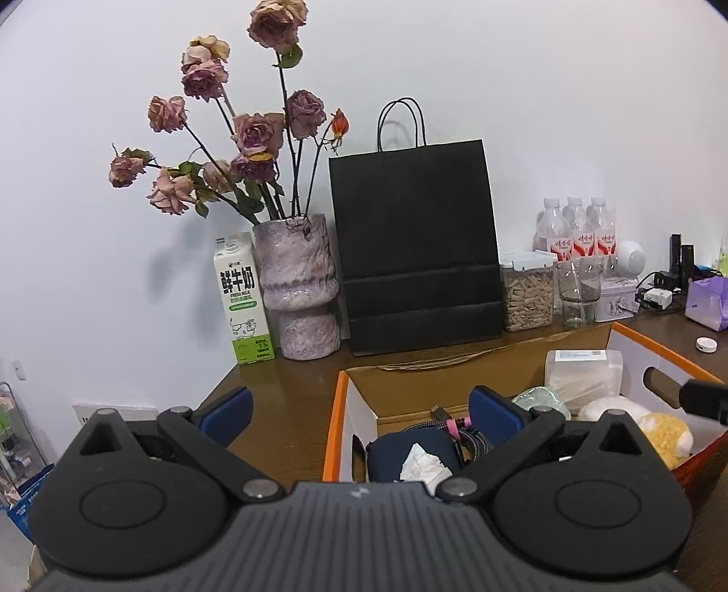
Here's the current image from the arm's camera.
So which is further, the spot at [251, 142] or the spot at [561, 301]? Use a full sentence.
Answer: Between the spot at [251, 142] and the spot at [561, 301], the greater distance from the camera belongs to the spot at [561, 301].
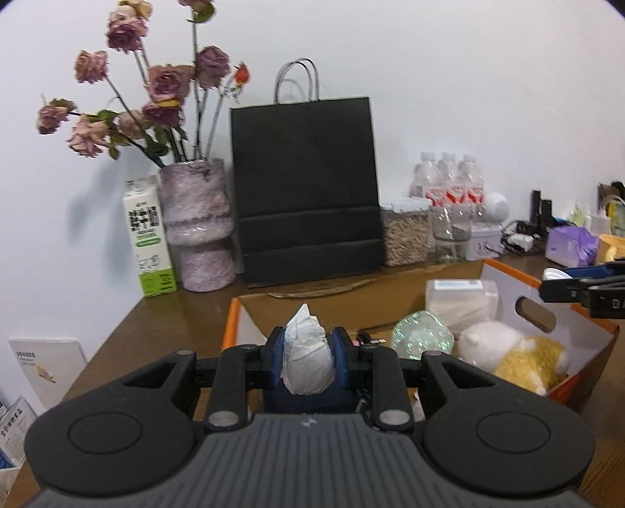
So which is further, the spot at [126, 349] or the spot at [471, 382]? Use a full sentence.
Answer: Between the spot at [126, 349] and the spot at [471, 382], the greater distance from the camera belongs to the spot at [126, 349].
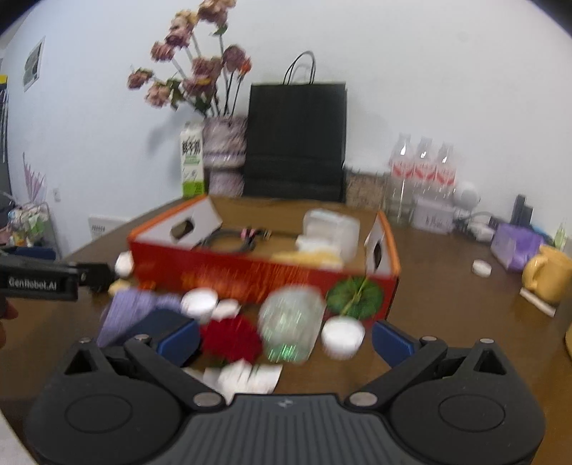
So which is further, the spot at [204, 144] or the spot at [89, 203]? Use a full sentence.
Answer: Between the spot at [204, 144] and the spot at [89, 203], the greater distance from the camera belongs to the spot at [89, 203].
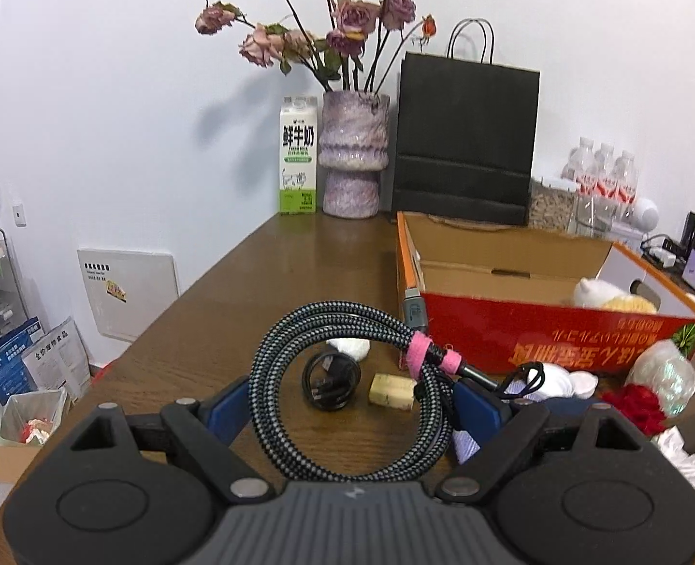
So which is further, the spot at [398, 492] or the spot at [638, 369]? Use a full sentence.
Answer: Between the spot at [398, 492] and the spot at [638, 369], the greater distance from the camera belongs to the spot at [638, 369].
